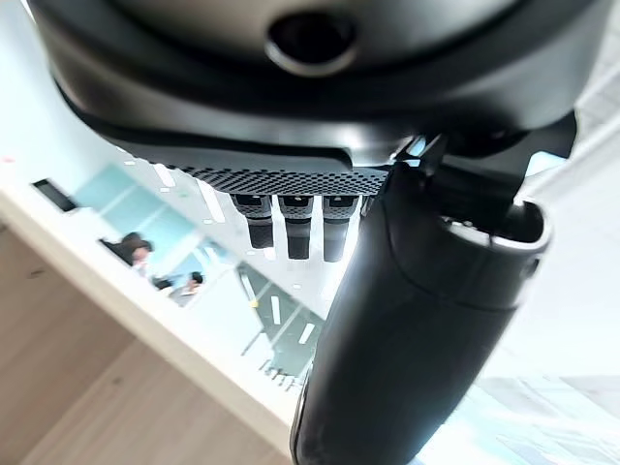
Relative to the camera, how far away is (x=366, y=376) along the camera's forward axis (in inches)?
2.60

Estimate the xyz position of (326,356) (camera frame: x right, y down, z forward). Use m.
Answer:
(0.001, 0.028, 0.073)

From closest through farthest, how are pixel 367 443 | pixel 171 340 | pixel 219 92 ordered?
pixel 219 92 < pixel 367 443 < pixel 171 340

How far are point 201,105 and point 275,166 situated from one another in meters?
0.02

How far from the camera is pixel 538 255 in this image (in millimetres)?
50

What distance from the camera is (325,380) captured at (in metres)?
0.07

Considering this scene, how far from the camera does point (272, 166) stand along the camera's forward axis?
0.220 feet

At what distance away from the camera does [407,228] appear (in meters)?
0.05

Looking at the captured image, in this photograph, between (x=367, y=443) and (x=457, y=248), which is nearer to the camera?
(x=457, y=248)

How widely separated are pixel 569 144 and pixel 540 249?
0.066ft

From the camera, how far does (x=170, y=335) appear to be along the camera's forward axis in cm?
19.0

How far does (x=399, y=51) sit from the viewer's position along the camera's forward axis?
0.04 metres

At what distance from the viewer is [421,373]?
0.06m

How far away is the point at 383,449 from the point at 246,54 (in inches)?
3.54

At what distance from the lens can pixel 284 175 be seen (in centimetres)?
7.7

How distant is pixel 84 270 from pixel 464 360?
23.8 centimetres

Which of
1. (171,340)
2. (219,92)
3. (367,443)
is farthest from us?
(171,340)

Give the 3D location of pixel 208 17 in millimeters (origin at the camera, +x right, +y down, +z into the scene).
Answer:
(-16, -31, 40)

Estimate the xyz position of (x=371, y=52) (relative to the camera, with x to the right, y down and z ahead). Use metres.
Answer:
(0.007, -0.027, 0.042)

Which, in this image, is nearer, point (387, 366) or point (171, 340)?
point (387, 366)

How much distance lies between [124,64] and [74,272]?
0.22m

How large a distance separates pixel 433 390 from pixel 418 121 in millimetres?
55

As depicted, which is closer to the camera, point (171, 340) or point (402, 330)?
point (402, 330)
